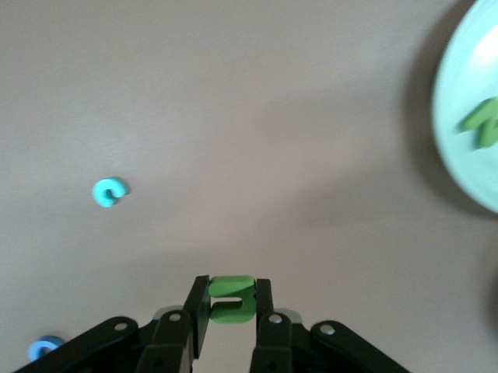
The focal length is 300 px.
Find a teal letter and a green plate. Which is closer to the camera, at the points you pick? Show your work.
Teal letter: pixel (110, 192), depth ~ 25.9 cm
Green plate: pixel (459, 102), depth ~ 23.0 cm
Compare the depths: 23.0 < 25.9
Closer: green plate
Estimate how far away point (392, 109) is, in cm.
24.3
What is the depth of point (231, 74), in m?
0.24
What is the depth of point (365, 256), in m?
0.27
